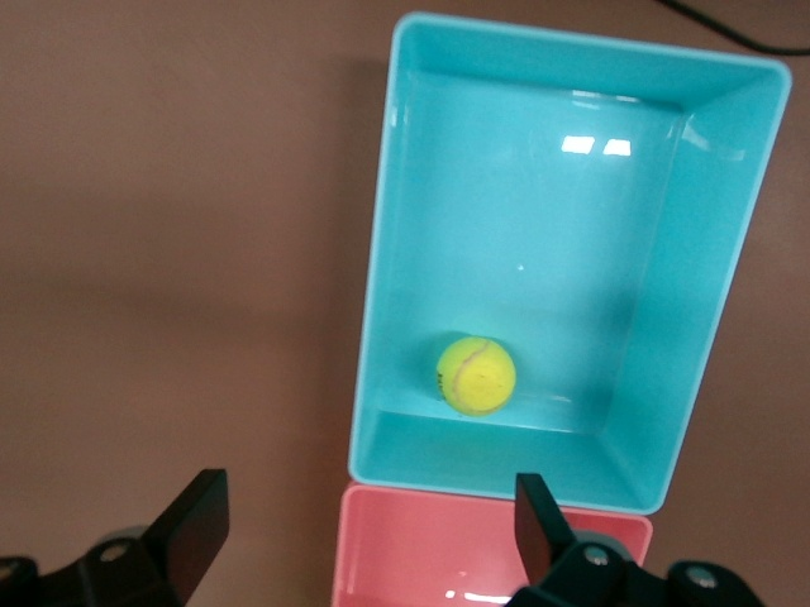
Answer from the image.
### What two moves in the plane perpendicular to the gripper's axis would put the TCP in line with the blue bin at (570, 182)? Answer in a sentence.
You'd move 14.9 centimeters to the right and 13.3 centimeters up.

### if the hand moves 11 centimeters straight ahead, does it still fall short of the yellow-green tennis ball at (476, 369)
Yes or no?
Yes

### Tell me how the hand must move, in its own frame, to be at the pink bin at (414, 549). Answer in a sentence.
Measured from the fingertips in the gripper's frame, the pink bin at (414, 549) lies 2.0 centimeters to the right, 23.1 centimeters down and 31.5 centimeters forward.

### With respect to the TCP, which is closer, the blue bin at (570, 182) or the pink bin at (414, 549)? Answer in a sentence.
I'd say the blue bin.

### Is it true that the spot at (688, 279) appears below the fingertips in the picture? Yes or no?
No.

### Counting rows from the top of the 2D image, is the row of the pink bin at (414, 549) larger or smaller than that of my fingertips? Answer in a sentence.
The row number is larger for the pink bin at (414, 549).

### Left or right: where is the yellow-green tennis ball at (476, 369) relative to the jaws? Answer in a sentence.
It's right for the yellow-green tennis ball at (476, 369).

